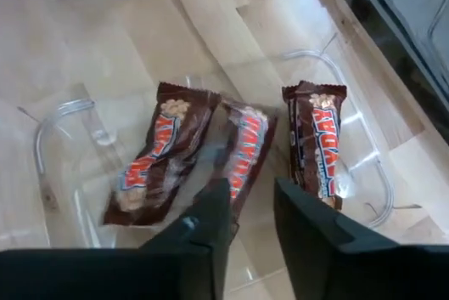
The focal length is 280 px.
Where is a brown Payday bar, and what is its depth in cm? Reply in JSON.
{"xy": [151, 179], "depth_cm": 15.5}
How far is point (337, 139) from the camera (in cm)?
17.2
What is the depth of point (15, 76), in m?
0.19
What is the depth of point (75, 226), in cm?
16.9
